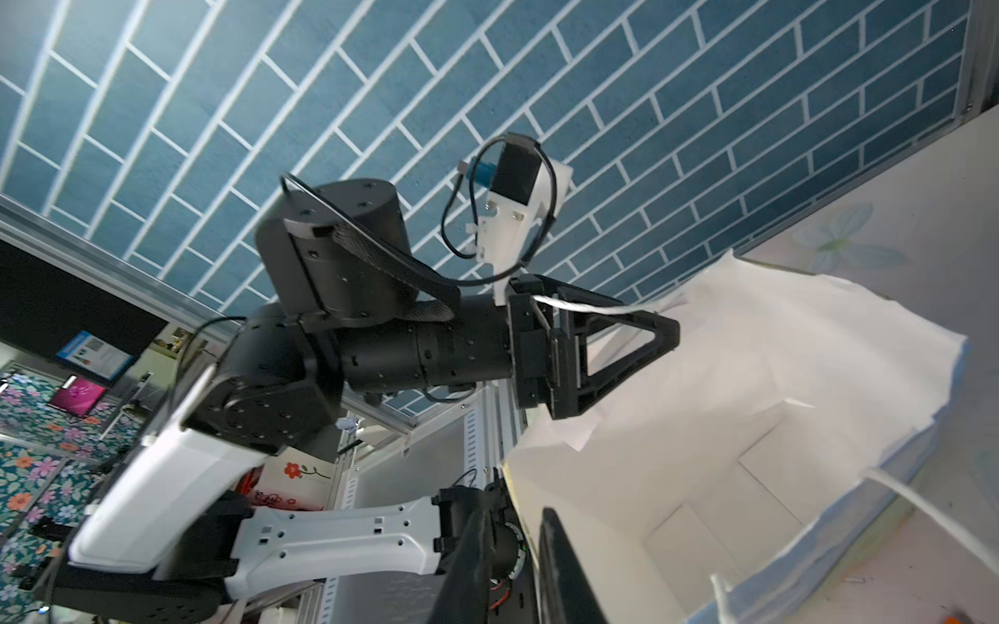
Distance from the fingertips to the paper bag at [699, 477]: 14.0 in.
